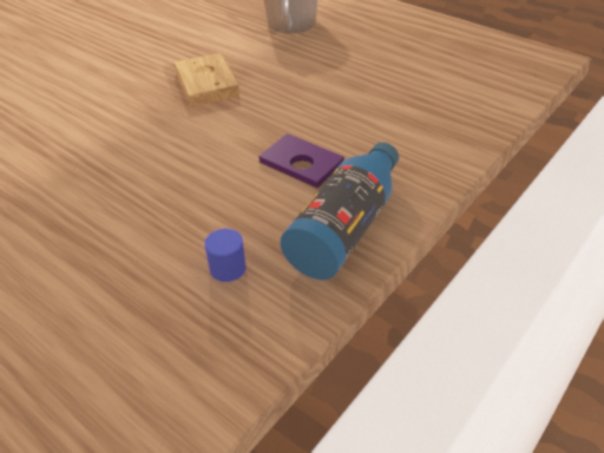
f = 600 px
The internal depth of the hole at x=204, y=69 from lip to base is 5 mm.
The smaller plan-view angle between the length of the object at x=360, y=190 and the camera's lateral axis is 60 degrees.
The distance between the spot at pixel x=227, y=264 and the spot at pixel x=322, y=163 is 182 mm.
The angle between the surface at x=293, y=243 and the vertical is 0 degrees.
